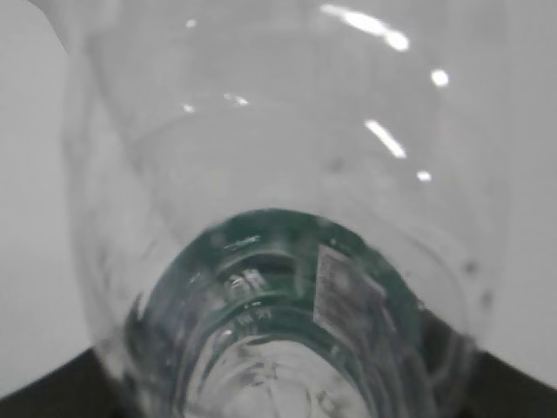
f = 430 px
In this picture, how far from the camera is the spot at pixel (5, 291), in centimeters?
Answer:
I'd say 33.7 cm.
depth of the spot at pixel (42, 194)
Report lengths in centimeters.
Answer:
Maybe 44.0 cm.
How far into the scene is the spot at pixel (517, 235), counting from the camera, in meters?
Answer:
It's 0.349 m away.
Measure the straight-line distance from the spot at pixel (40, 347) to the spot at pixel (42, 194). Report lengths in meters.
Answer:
~0.175 m
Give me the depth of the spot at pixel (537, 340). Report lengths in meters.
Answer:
Estimated at 0.341 m.
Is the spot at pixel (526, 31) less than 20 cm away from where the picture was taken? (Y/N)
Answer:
N
